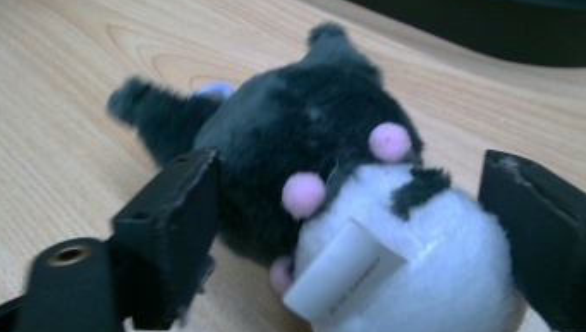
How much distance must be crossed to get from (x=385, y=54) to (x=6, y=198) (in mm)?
173

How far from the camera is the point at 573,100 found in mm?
147

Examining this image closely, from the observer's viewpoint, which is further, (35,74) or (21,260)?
(35,74)

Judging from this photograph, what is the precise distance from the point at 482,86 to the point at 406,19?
0.177 ft

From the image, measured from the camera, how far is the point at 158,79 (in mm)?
183

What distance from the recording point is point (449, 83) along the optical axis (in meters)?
0.161

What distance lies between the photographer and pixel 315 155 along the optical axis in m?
0.082

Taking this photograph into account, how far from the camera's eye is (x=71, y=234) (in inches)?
5.55

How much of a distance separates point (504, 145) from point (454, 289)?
96 mm

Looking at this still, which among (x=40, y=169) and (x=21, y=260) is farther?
(x=40, y=169)

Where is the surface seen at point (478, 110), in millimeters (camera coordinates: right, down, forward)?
(78, -23, 150)

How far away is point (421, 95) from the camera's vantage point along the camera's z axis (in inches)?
6.26

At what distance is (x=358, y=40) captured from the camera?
18.5 cm

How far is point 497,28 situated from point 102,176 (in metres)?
0.177

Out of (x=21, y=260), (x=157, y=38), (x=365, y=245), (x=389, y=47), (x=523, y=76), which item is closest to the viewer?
(x=365, y=245)

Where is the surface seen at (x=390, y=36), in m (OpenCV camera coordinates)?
(0.049, -0.065, 0.183)

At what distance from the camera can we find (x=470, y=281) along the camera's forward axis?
67 millimetres

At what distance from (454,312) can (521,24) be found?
0.449ft

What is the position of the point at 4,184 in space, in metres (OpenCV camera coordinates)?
(-0.117, 0.008, 0.158)

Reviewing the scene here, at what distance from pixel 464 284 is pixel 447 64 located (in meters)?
0.128

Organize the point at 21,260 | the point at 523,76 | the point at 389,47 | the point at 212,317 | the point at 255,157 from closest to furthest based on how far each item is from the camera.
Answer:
1. the point at 255,157
2. the point at 212,317
3. the point at 21,260
4. the point at 523,76
5. the point at 389,47

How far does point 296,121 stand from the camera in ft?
0.282

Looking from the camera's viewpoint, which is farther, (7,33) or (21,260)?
(7,33)
